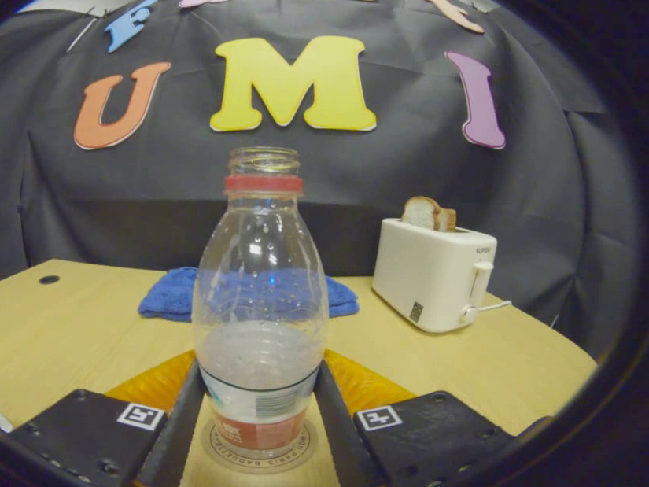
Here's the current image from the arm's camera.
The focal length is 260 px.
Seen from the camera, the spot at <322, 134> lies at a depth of 45.5cm.
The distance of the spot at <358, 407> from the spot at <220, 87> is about 62.6cm.
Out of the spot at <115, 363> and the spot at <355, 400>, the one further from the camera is the spot at <115, 363>.
